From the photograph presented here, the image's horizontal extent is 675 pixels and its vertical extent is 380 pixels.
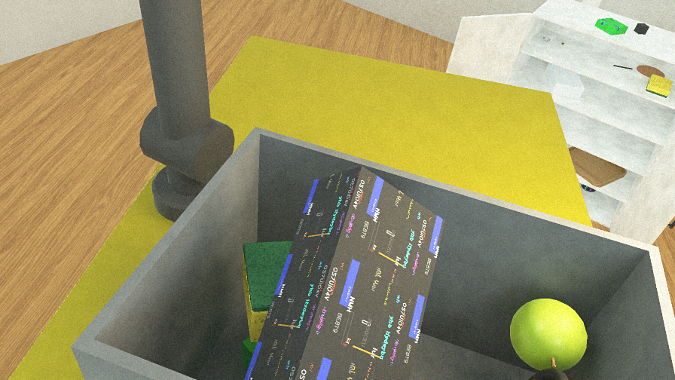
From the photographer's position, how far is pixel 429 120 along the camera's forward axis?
95.5cm

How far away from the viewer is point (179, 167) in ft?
2.059

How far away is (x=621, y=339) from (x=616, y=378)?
33 mm

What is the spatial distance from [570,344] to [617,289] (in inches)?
2.99

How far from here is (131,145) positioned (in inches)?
84.76

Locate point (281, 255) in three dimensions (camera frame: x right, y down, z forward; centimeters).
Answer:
(-5.2, 6.0, 46.3)

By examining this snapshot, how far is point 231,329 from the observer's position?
1.873 feet

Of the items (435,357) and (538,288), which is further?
(435,357)

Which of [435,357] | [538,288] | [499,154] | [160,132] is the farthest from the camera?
[499,154]

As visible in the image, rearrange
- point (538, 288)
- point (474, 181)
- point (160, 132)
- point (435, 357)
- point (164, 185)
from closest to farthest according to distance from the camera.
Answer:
point (538, 288) → point (435, 357) → point (160, 132) → point (164, 185) → point (474, 181)

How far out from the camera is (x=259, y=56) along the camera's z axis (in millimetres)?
1058

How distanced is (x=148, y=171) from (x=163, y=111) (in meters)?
1.559

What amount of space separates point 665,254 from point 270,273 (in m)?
2.143

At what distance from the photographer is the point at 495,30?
1859 millimetres

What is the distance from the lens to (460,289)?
0.533 m

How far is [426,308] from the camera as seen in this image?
56.8 cm

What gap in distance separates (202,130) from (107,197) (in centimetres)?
147.8

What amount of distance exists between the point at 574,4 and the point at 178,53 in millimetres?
1952

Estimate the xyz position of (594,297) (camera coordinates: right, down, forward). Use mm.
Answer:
(245, 103, 482)

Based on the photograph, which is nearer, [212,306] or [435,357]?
[212,306]

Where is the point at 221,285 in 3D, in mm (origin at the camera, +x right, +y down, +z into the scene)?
(-118, 97, 512)

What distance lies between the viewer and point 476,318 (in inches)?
21.74

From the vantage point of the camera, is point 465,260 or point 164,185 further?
point 164,185
